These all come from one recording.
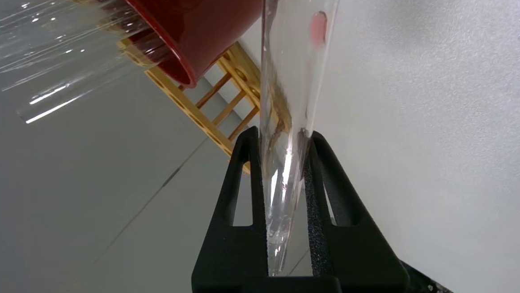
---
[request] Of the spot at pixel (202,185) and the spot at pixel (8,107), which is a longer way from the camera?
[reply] the spot at pixel (202,185)
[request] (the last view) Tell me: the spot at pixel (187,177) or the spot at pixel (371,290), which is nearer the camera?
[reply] the spot at pixel (371,290)
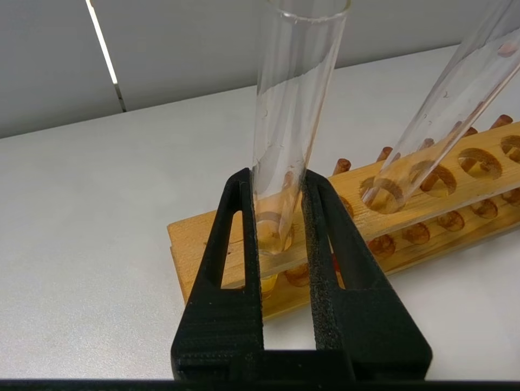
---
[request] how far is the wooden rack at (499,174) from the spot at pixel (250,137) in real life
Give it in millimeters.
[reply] 188 millimetres
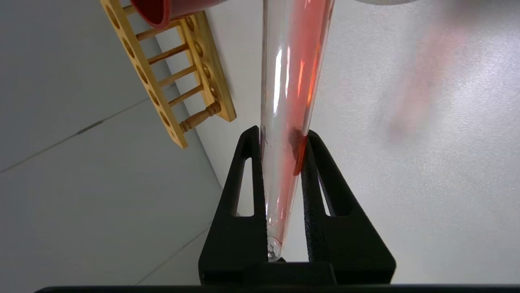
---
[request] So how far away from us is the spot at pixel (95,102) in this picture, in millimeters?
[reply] 463 millimetres
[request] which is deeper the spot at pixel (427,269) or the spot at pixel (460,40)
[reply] the spot at pixel (427,269)
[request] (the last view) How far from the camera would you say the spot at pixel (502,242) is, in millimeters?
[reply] 156 millimetres
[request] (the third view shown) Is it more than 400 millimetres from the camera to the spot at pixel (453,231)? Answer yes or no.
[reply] no
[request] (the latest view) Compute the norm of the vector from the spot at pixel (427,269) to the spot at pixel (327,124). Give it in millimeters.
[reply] 152 millimetres
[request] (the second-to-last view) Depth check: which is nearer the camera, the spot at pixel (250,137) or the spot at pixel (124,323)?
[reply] the spot at pixel (124,323)
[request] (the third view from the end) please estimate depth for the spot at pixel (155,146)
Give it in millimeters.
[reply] 516 millimetres
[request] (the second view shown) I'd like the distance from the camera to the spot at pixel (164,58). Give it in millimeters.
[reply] 306 millimetres
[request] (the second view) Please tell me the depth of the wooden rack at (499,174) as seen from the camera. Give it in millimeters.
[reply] 184 millimetres
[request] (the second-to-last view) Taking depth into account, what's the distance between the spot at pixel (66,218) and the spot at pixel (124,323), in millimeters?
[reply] 95 millimetres
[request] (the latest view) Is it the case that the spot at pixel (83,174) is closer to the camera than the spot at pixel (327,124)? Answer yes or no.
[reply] no
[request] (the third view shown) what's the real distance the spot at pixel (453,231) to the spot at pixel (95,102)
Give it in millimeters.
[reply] 527 millimetres
